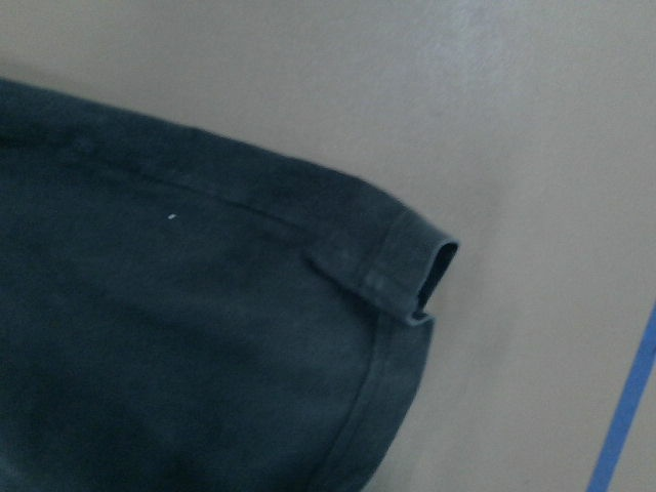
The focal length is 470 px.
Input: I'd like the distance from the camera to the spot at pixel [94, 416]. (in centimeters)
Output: 19.3
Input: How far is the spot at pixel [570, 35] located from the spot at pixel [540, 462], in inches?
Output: 7.7
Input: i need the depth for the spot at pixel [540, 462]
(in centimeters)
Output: 22.7
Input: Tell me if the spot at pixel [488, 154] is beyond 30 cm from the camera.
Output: No.
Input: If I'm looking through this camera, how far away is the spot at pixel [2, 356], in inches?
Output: 7.6
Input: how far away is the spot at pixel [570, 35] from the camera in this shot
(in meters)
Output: 0.203
